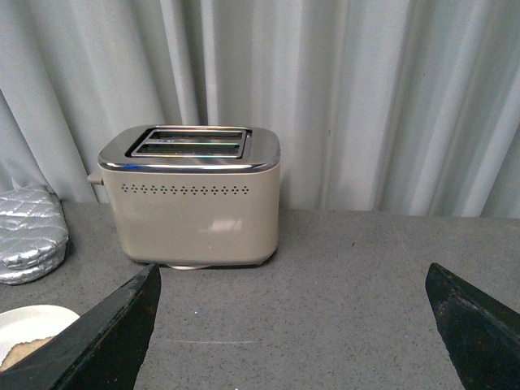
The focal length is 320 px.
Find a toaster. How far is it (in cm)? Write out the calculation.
Location: (193, 190)
Endpoints: (108, 196), (277, 198)
Span in pixels = √((277 − 108)² + (198 − 196)²) = 169 px
True span ≈ 23.6 cm
Depth = focal length × true span ÷ span in pixels = 320 × 23.6 ÷ 169 = 44.7 cm
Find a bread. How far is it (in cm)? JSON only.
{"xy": [22, 349], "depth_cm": 34.5}
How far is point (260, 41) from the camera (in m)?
0.553
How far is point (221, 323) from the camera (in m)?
0.420
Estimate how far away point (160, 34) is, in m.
0.535
